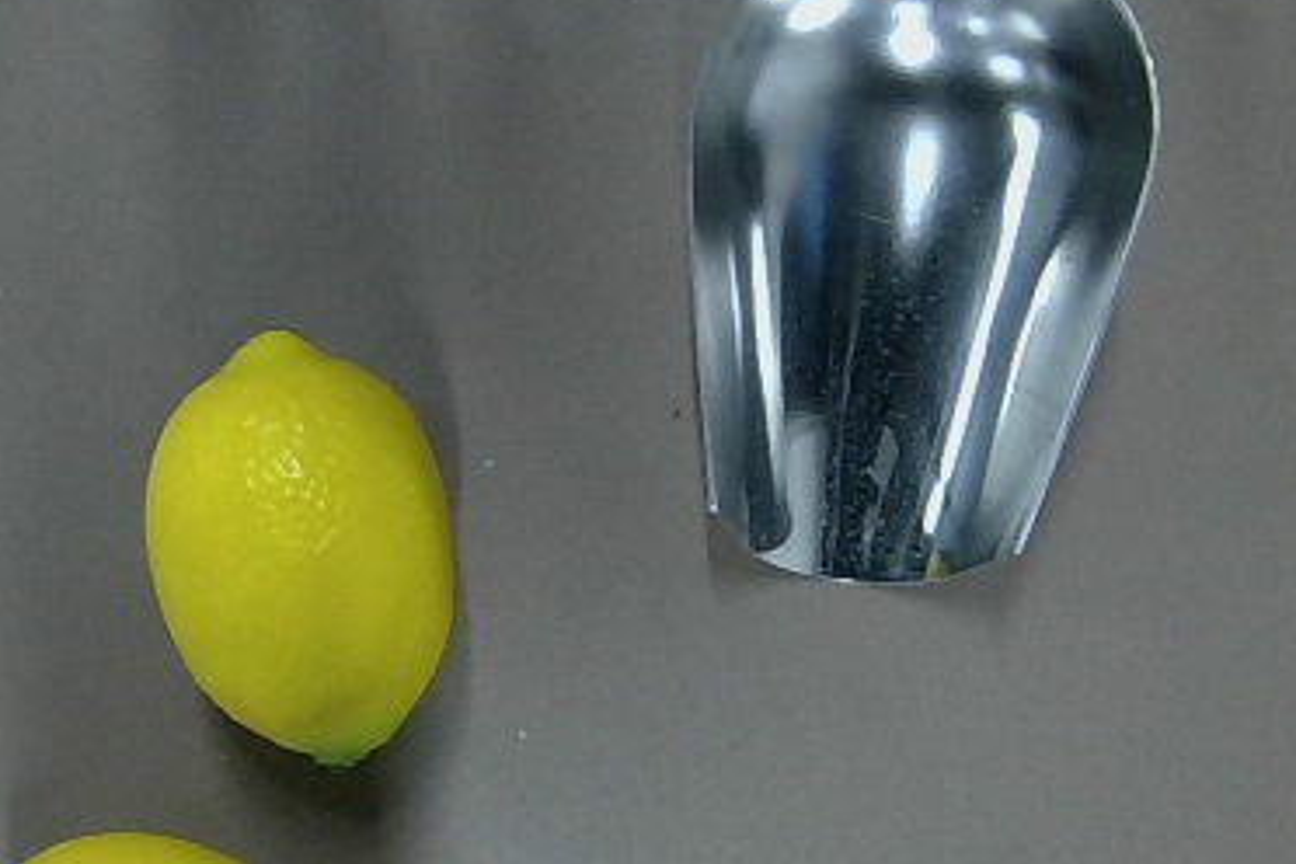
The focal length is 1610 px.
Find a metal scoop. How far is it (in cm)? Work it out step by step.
Pixel: (918, 283)
Edges: (702, 85), (1154, 85)
Apparent size = 1154 - 702 = 452 px
Physical size ≈ 9.3 cm
Depth = focal length · physical size / apparent size = 1610 · 9.3 / 452 = 33.1 cm
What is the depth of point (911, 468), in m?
0.356
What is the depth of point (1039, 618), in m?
0.373
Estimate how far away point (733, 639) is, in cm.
37.8
